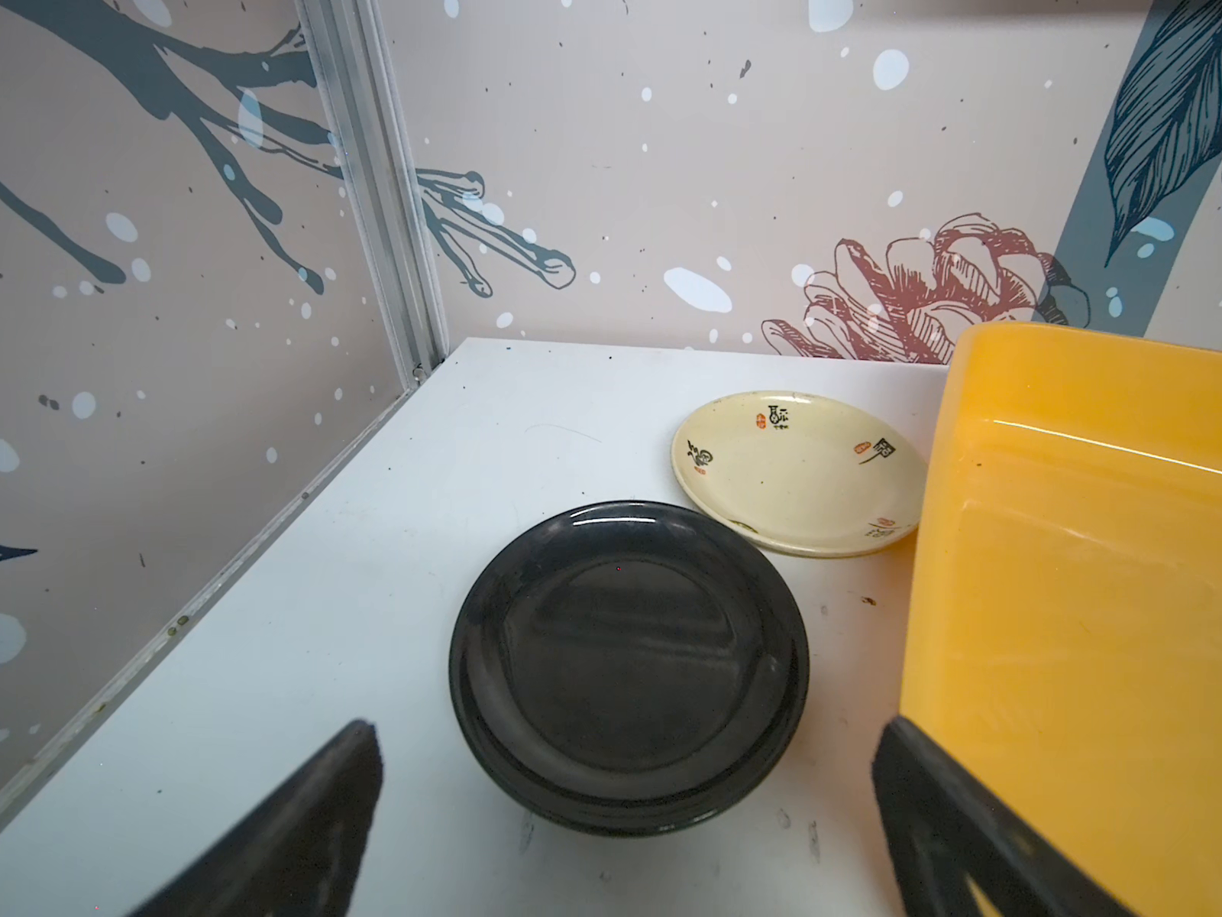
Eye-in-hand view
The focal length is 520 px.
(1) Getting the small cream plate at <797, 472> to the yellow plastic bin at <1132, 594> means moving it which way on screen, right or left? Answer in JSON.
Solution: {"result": "right"}
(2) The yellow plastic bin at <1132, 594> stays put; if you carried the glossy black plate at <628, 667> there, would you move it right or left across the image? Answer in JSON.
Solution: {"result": "right"}
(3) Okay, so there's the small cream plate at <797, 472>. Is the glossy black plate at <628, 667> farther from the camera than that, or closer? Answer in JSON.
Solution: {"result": "closer"}
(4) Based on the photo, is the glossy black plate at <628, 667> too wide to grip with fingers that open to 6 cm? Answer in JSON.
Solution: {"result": true}
